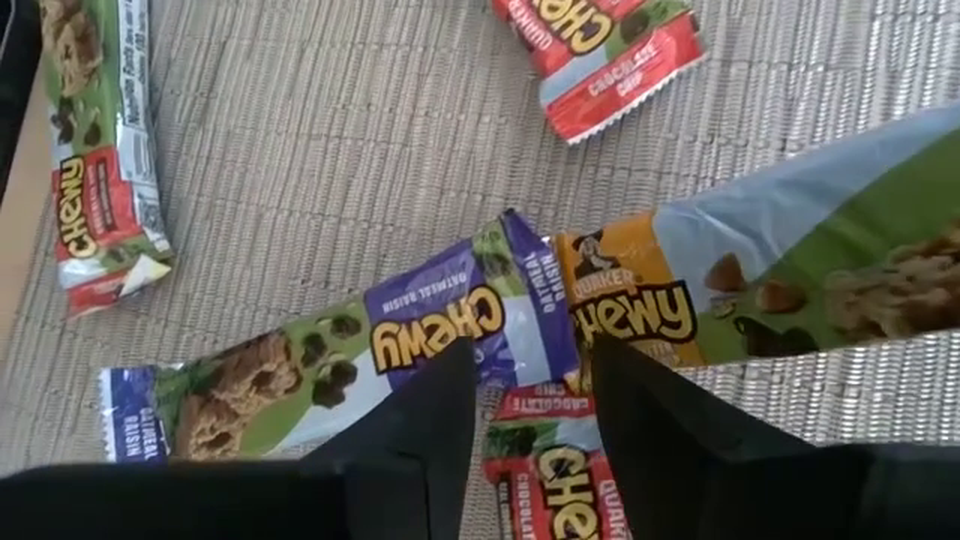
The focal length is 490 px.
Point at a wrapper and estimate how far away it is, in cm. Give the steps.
Position in the image: (114, 254)
Opposite edges: (52, 158), (152, 148)
Size in pixels = sqrt((152 - 52)**2 + (158 - 148)**2) = 100 px
True size ~ 3.5 cm
Depth = focal length * true size / size in pixels = 490 * 3.5 / 100 = 17.1 cm
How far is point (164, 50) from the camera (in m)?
0.177
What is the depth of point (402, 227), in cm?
14.3
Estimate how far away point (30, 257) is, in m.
0.184
